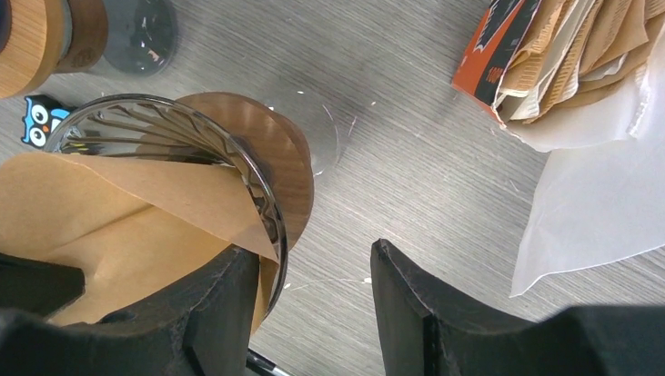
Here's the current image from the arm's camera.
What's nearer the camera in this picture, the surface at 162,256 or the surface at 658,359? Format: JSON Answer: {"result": "surface at 658,359"}
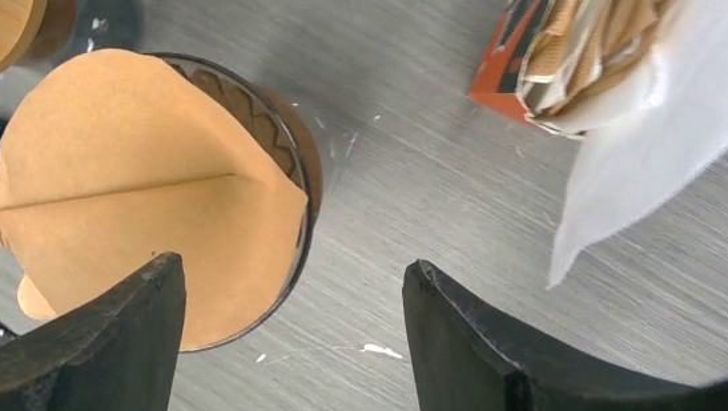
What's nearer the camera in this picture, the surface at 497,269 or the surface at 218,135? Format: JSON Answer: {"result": "surface at 218,135"}
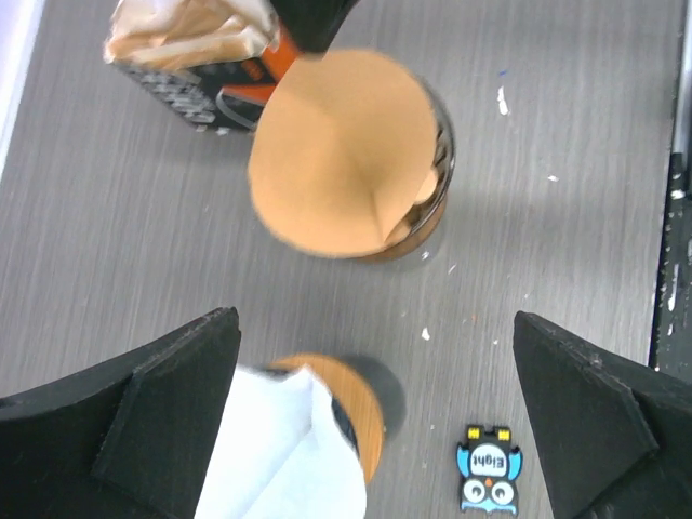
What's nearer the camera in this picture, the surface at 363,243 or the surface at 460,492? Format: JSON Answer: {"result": "surface at 363,243"}
